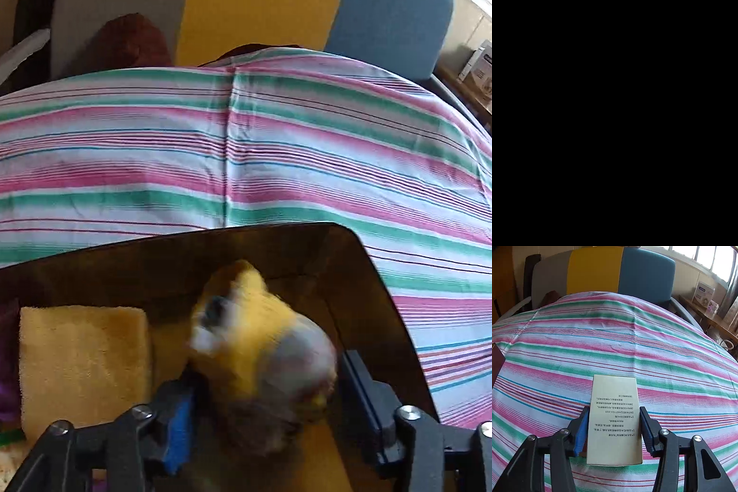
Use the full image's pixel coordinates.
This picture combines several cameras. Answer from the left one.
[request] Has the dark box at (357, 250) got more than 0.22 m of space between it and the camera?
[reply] no
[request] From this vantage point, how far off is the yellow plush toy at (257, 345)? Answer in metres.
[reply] around 0.084 m
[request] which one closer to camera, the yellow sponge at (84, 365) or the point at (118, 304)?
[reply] the yellow sponge at (84, 365)
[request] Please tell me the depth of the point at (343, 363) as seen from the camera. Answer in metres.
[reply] around 0.093 m
